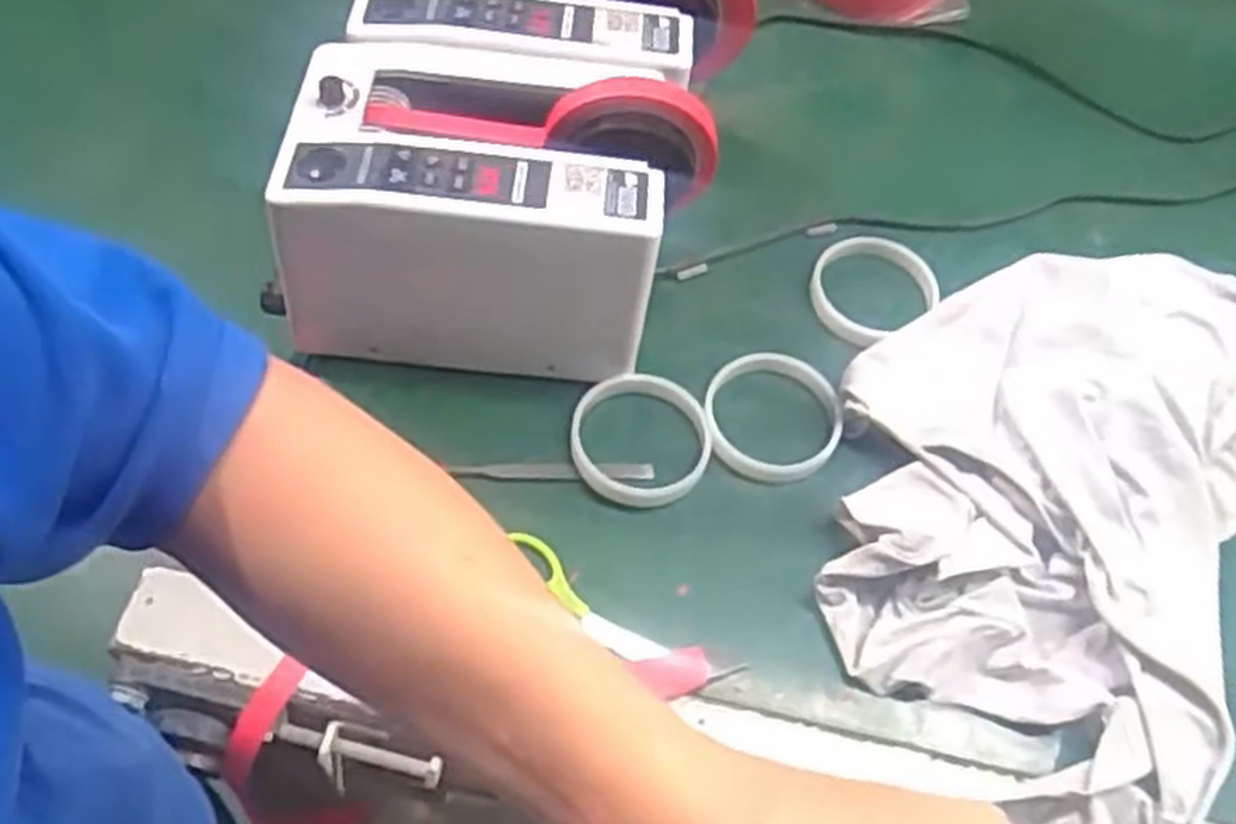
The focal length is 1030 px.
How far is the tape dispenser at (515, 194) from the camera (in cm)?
61.8
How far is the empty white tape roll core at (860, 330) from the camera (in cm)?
69.4
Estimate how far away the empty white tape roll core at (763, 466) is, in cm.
63.2
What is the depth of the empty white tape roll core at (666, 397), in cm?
61.8
